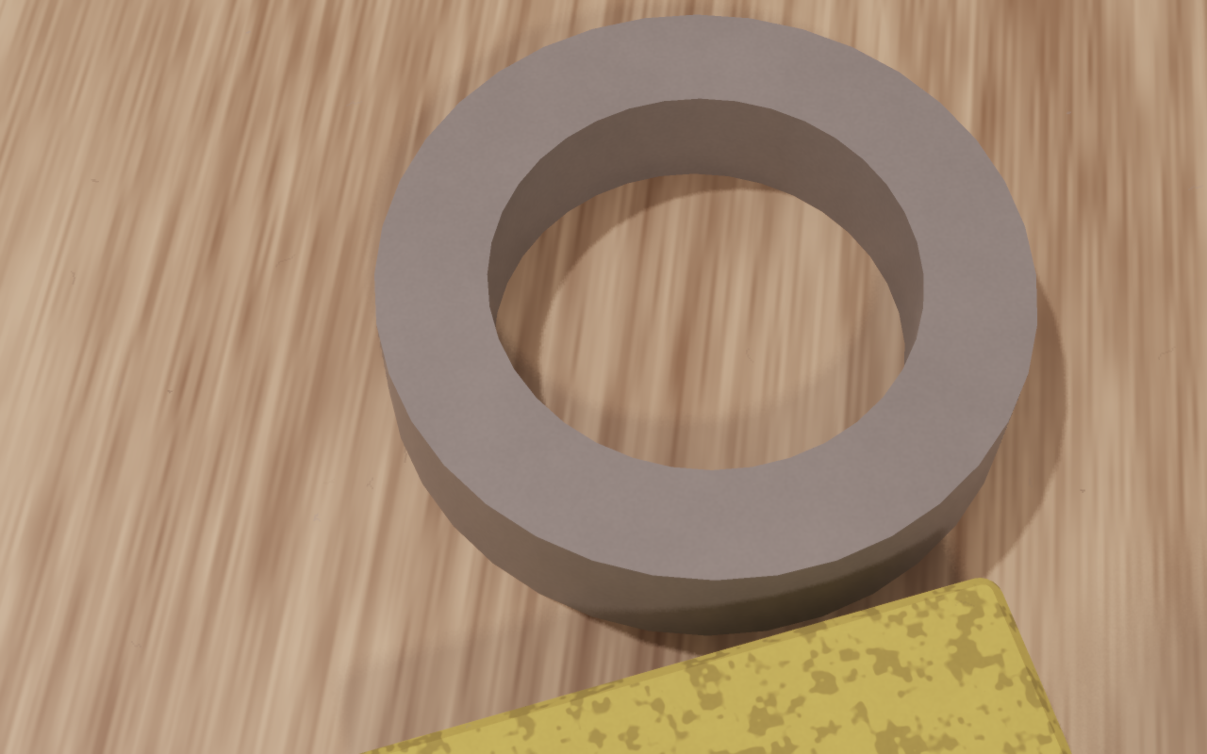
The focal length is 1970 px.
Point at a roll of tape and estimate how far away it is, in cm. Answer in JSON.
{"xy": [743, 127], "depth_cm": 36.8}
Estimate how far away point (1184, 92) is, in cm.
39.3
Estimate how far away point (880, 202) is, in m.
0.36
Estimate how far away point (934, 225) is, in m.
0.35
